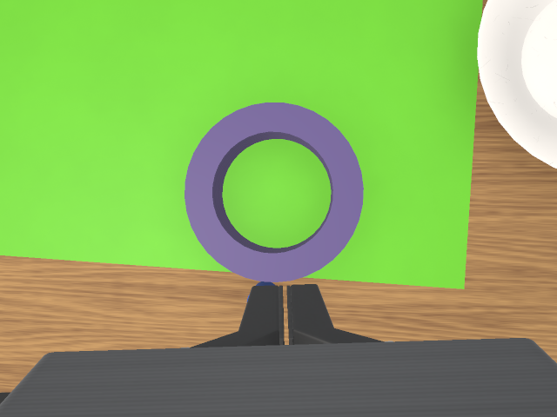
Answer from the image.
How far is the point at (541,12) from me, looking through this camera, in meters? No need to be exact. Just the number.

0.21

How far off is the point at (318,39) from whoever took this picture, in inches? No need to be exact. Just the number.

9

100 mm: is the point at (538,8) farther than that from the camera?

yep

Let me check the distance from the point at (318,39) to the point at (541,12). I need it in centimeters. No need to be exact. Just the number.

14

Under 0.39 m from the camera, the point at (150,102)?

yep

